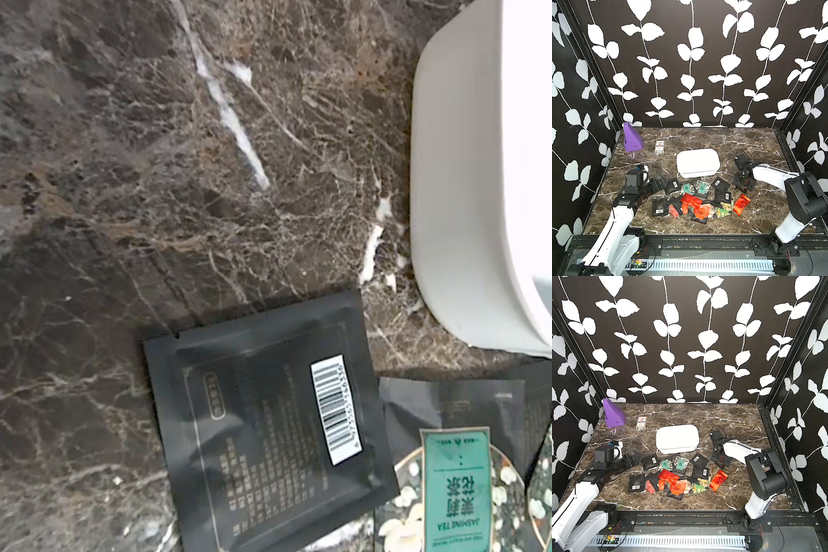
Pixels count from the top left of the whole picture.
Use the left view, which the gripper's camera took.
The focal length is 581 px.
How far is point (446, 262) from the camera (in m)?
0.225
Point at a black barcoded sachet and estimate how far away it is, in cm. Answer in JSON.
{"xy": [270, 439], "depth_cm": 19.9}
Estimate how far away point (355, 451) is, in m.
0.220
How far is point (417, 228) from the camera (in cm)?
24.2
